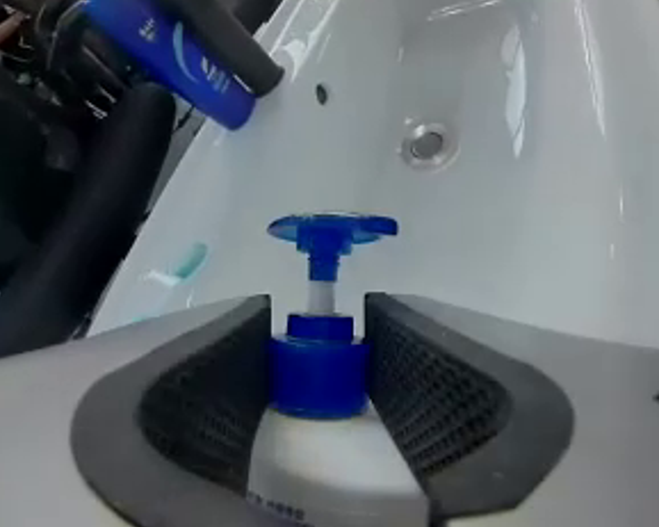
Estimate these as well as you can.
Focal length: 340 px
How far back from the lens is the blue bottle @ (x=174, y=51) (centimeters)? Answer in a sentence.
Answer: The blue bottle @ (x=174, y=51) is at a depth of 24.5 centimeters.
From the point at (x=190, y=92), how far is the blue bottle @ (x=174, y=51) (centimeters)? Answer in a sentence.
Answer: The point at (x=190, y=92) and the blue bottle @ (x=174, y=51) are 4.3 centimeters apart.
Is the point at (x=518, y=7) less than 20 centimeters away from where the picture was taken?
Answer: No
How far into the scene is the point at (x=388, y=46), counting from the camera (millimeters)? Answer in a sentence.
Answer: The camera sees the point at (x=388, y=46) at a depth of 389 millimeters.
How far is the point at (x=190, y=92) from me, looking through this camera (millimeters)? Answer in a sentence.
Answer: The point at (x=190, y=92) is at a depth of 278 millimeters.
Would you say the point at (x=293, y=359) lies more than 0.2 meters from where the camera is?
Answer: No
